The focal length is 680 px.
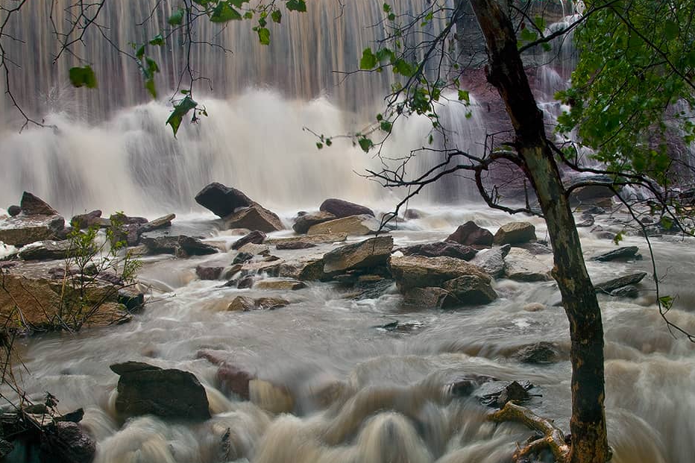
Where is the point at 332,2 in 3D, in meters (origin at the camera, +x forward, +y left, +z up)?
(21.41, 0.40, 6.95)

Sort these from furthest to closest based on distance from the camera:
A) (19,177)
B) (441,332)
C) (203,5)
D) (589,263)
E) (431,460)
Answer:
(19,177) > (589,263) > (441,332) > (431,460) > (203,5)

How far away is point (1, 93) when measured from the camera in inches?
775

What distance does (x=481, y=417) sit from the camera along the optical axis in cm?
507

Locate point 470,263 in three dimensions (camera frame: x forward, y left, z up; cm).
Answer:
(994, -183, -47)

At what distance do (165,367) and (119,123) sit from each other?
15.4 metres

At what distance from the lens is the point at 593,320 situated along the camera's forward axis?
10.2 feet

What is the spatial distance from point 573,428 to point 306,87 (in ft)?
65.7

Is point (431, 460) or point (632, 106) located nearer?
point (632, 106)

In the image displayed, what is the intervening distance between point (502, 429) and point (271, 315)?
14.6ft

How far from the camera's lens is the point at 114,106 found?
20.4m

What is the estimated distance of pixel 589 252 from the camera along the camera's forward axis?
11.6 meters

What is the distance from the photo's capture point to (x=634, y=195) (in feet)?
51.6

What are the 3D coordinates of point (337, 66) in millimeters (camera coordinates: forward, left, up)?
(22512, 285, 5296)

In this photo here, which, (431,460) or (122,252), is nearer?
(431,460)

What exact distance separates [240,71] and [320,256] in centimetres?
1212

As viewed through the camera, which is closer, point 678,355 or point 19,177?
point 678,355

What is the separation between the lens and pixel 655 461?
4.38m

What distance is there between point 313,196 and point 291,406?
14379 millimetres

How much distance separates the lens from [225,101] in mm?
21589

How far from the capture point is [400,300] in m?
9.18

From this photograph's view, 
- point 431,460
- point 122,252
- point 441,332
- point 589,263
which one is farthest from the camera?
point 122,252

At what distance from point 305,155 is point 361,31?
4778 mm
